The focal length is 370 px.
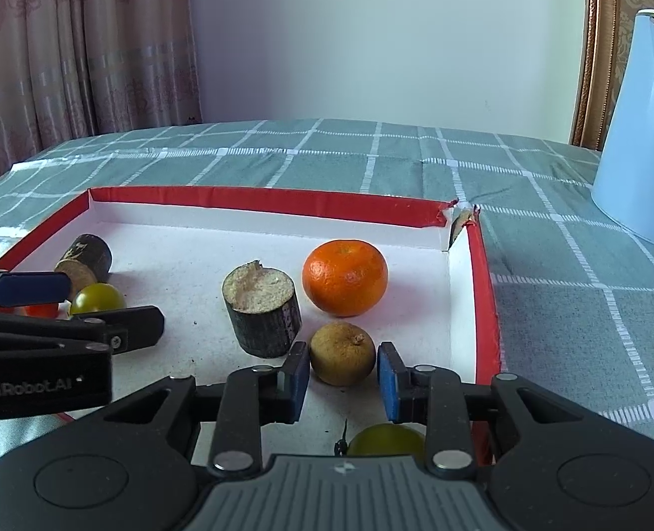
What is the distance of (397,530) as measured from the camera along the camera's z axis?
1.63 inches

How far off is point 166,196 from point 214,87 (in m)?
1.10

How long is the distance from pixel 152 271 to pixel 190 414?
178mm

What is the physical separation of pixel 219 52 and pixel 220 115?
0.23 meters

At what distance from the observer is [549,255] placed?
24.1 cm

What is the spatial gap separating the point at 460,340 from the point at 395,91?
0.94 metres

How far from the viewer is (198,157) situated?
426 mm

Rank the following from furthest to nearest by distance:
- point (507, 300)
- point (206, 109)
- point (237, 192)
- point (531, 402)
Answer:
point (206, 109) → point (237, 192) → point (507, 300) → point (531, 402)

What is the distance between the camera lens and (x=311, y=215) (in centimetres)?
25.2

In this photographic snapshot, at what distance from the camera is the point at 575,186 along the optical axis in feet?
1.16

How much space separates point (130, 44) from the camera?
91.3 centimetres

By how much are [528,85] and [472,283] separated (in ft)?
2.85

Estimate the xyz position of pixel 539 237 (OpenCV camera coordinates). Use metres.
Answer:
(0.167, -0.022, 0.260)

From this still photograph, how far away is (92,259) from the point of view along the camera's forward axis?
20.2 cm

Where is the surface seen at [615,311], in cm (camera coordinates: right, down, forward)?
(18.5, 3.0, 18.7)

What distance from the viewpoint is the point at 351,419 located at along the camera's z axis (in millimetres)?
148

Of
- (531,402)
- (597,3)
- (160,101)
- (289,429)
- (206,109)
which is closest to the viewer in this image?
(531,402)

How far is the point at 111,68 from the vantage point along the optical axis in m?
0.82

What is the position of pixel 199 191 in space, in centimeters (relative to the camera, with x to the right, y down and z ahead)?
(-9.6, -5.5, 26.6)

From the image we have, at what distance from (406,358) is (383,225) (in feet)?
0.33

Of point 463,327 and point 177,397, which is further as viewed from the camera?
point 463,327

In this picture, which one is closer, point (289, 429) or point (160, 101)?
point (289, 429)

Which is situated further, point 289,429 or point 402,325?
point 402,325
